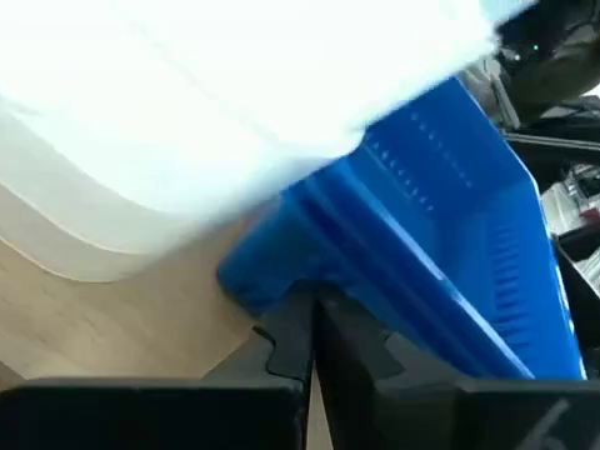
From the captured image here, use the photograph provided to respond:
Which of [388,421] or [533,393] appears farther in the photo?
[388,421]

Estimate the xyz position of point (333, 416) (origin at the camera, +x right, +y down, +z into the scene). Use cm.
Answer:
(0.7, 3.9, 8.3)

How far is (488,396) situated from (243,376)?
3.3cm

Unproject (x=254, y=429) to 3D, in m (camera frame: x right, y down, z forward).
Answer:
(-0.004, 0.018, 0.034)

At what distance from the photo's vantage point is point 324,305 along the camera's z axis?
0.086m

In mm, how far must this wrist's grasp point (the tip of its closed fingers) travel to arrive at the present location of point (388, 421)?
55

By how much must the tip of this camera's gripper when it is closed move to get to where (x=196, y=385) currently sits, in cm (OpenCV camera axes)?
(-1.4, -0.6, -7.6)

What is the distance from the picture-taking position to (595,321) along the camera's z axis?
233 mm

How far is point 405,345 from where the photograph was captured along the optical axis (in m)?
0.069

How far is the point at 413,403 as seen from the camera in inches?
1.90

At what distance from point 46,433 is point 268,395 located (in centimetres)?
1.9

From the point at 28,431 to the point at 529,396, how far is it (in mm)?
43

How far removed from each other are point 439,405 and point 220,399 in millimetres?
24

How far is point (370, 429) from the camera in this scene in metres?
0.062

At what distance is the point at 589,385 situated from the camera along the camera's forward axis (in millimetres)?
37

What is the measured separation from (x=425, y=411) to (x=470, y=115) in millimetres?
250

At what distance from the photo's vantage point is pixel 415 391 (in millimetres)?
49

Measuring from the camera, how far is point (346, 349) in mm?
71

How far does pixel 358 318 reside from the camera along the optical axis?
80 millimetres

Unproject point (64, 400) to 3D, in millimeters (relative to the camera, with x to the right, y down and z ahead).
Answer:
(-19, 15, 32)
